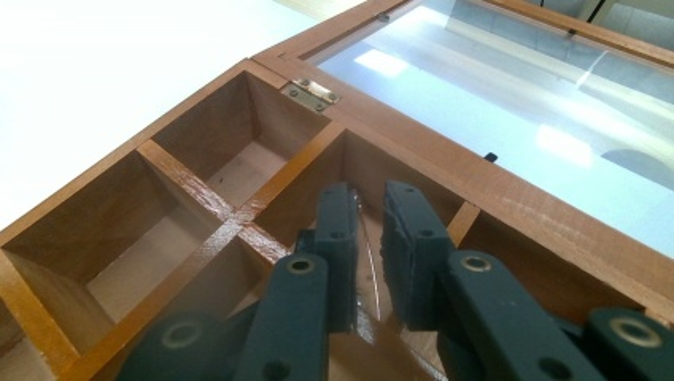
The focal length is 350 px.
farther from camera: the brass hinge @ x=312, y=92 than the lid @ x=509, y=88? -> No
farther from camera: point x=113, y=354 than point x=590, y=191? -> No
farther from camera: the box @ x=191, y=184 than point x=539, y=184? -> No
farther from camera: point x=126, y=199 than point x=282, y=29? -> No
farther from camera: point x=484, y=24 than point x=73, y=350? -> Yes
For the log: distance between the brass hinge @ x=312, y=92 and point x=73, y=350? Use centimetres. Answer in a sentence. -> The brass hinge @ x=312, y=92 and point x=73, y=350 sit about 12.9 centimetres from each other.
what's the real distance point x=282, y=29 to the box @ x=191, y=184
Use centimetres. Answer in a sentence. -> In the real scene, point x=282, y=29 and the box @ x=191, y=184 are separated by 18.6 centimetres, point to point.
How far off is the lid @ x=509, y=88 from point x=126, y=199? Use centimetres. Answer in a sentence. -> The lid @ x=509, y=88 lies at a distance from point x=126, y=199 of about 23.3 centimetres.
